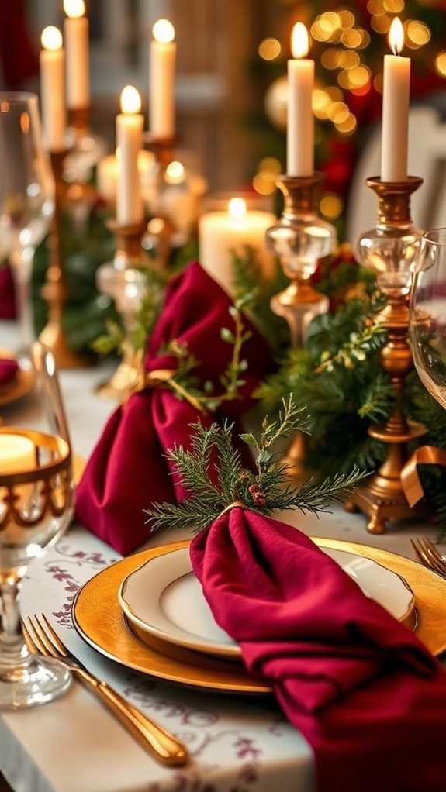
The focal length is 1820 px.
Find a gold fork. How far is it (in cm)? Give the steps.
Pixel: (107, 695)
Edge pixels: (23, 622), (184, 763)
Span in the image = √((184 - 23)² + (763 - 622)²) = 214 px
Physical span ≈ 14.6 cm
Distance from the camera = focal length × physical span / span in the image = 1820 × 14.6 / 214 = 124.2 cm
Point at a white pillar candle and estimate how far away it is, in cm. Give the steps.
Pixel: (395, 108)
Edge pixels: (394, 180), (397, 16)
Span in the image = √((397 - 394)² + (180 - 16)²) = 164 px
Physical span ≈ 13.6 cm
Distance from the camera = focal length × physical span / span in the image = 1820 × 13.6 / 164 = 150.9 cm
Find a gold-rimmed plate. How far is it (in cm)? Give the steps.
Pixel: (191, 615)
Edge pixels: (122, 608), (410, 589)
Span in the image = √((410 - 122)² + (608 - 589)²) = 289 px
Physical span ≈ 21.0 cm
Distance from the camera = focal length × physical span / span in the image = 1820 × 21.0 / 289 = 132.2 cm
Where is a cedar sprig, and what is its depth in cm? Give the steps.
Pixel: (238, 482)
Edge pixels: (145, 509), (364, 473)
Span in the image = √((364 - 145)² + (509 - 473)²) = 222 px
Physical span ≈ 16.9 cm
Distance from the camera = focal length × physical span / span in the image = 1820 × 16.9 / 222 = 138.5 cm
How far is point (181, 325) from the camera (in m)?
1.676
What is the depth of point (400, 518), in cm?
155.8
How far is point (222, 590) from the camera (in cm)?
128.1
